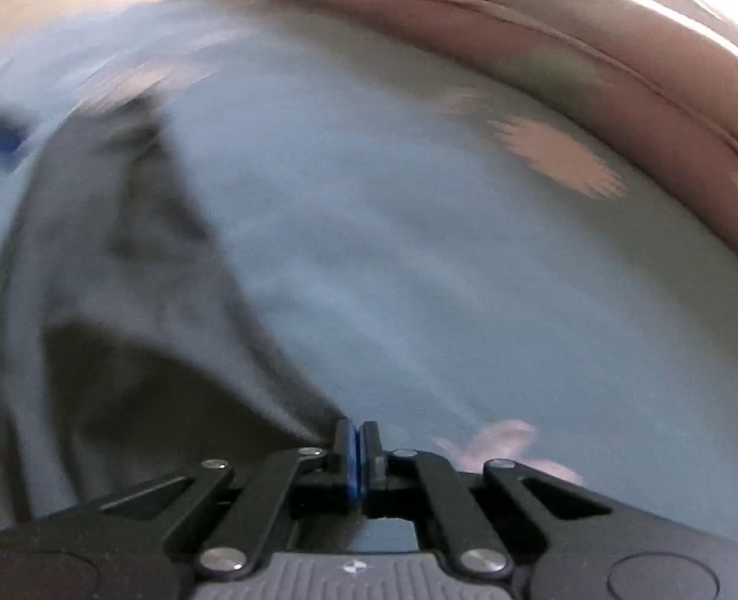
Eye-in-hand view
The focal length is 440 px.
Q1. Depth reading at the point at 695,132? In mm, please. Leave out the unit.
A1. 410

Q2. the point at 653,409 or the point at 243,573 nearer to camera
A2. point at 243,573

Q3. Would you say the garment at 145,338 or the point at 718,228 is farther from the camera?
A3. point at 718,228

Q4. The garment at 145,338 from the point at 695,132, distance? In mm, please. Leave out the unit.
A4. 607

